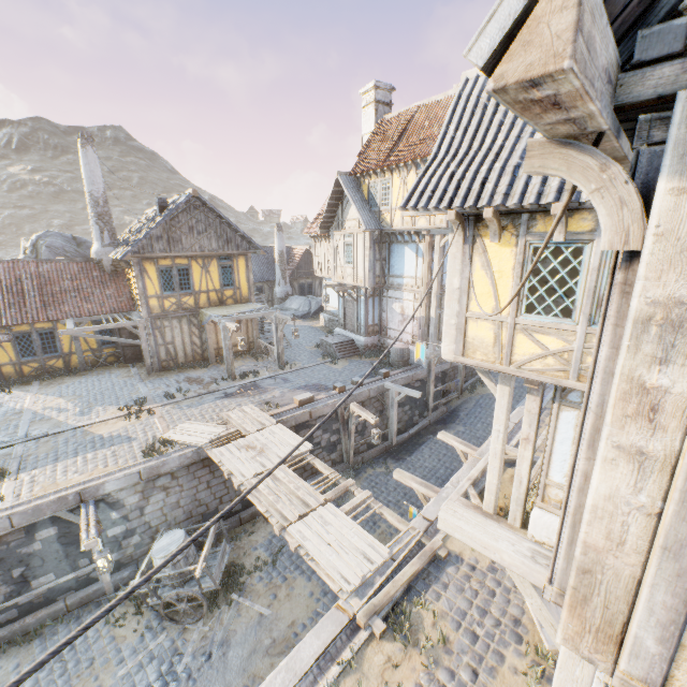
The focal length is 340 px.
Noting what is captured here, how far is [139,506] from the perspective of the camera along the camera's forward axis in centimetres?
1052

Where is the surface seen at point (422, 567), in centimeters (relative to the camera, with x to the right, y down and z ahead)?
(160, 455, 698)

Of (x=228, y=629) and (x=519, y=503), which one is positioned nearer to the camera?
(x=519, y=503)

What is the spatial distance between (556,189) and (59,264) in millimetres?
22892

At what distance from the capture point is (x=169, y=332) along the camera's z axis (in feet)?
59.0

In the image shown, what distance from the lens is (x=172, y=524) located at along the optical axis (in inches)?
437

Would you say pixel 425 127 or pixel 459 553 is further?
pixel 425 127

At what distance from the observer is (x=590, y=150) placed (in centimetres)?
161

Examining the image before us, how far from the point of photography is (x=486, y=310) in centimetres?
657

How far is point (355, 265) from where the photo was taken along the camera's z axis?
19.5 m

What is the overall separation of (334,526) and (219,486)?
589 cm

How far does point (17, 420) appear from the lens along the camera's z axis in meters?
13.4

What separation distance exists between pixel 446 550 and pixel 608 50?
8212 mm

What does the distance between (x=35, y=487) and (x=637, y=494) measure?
1320 cm

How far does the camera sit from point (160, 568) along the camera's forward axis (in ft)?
5.50

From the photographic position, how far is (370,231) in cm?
1789

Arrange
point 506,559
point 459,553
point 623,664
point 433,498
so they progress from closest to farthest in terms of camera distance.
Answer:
1. point 623,664
2. point 506,559
3. point 459,553
4. point 433,498

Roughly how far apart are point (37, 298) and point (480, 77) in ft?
68.8

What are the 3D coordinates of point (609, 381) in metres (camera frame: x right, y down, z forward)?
(1.47, 0.21, 1.90)

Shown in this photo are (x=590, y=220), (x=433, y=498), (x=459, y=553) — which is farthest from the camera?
(x=433, y=498)

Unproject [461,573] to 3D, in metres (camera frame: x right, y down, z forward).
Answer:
(2.37, 4.65, 6.93)

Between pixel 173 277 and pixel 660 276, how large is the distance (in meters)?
19.2

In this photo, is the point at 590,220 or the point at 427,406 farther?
the point at 427,406
